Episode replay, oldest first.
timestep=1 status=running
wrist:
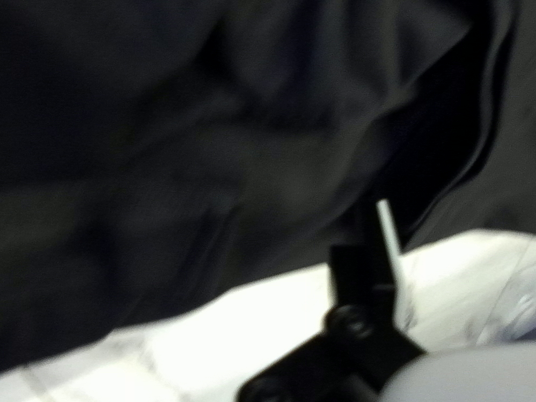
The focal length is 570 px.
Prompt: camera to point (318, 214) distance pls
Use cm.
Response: 21.2 cm

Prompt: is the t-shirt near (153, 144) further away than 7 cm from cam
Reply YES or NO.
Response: YES

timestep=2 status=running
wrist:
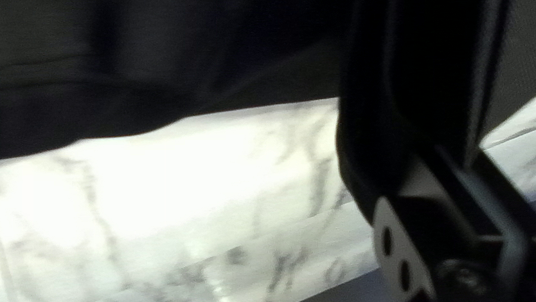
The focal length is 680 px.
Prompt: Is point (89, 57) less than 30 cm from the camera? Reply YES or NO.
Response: YES

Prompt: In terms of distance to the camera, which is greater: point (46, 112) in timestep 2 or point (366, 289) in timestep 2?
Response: Point (366, 289) in timestep 2

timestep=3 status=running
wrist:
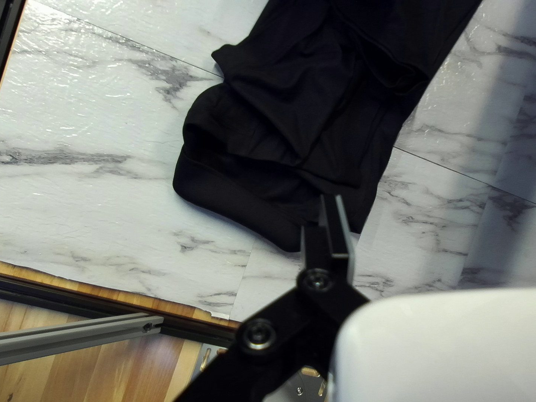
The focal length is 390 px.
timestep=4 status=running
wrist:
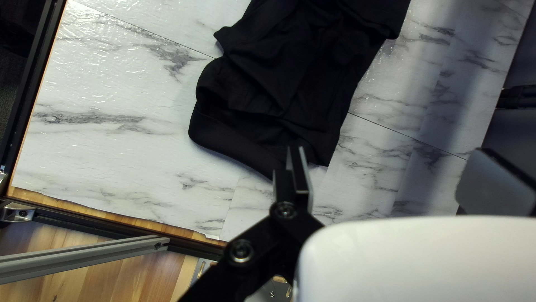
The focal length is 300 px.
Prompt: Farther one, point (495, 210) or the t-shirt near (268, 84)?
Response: The t-shirt near (268, 84)

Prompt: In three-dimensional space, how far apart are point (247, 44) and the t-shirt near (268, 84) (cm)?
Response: 6.9 cm

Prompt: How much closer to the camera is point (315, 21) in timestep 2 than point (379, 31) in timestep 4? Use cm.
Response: 27.2 cm

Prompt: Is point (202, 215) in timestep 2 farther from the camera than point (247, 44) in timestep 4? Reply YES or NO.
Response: NO

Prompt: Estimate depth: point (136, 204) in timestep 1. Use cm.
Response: 15.7 cm

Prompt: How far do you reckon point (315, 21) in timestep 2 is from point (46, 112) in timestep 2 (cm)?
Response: 9.2 cm

